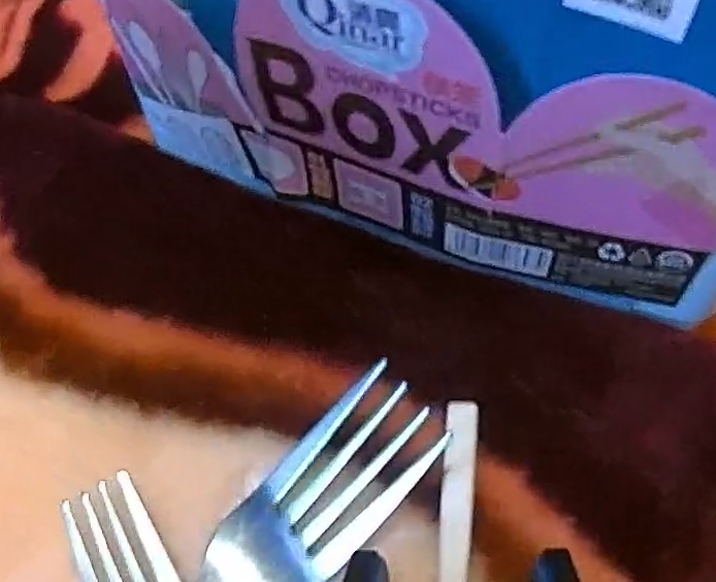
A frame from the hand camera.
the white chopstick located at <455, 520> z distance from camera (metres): 0.123
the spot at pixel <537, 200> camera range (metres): 0.130
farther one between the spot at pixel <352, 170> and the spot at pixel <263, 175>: spot at pixel <263, 175>
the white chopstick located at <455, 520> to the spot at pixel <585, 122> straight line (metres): 0.084
